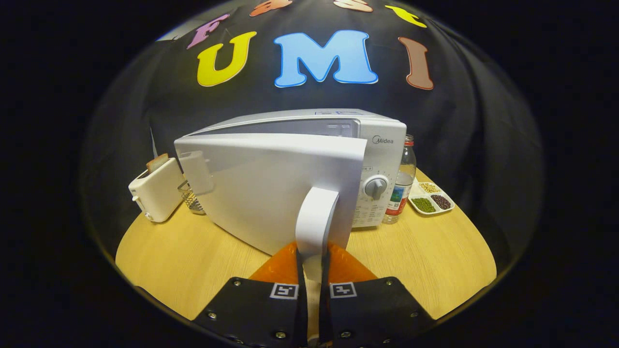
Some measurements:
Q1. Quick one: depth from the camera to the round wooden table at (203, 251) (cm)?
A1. 24.8

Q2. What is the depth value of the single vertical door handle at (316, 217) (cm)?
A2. 9.9

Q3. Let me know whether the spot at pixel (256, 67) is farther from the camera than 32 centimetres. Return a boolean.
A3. True

